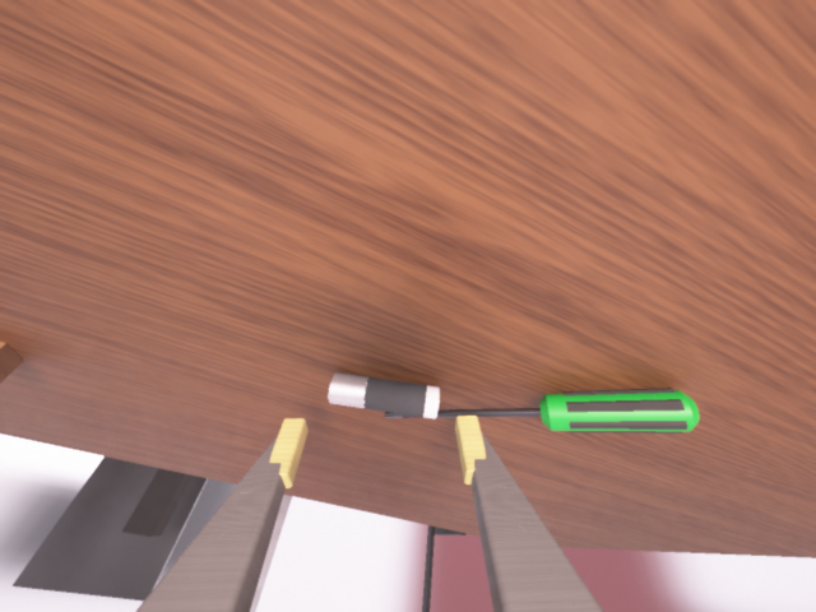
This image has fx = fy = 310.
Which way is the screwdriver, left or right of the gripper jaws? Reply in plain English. Pretty sure it's right.
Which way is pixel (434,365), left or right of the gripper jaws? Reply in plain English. Pretty sure it's right.
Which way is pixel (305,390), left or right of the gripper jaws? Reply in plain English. Pretty sure it's left.
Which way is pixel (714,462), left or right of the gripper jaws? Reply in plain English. Pretty sure it's right.
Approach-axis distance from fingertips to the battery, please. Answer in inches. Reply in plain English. I'd say 0.2 in.
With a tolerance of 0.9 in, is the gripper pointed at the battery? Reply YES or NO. YES
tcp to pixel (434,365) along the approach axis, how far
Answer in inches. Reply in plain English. Around 0.3 in forward.
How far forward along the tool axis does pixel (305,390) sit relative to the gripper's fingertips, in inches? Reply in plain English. Around 1.2 in to go.
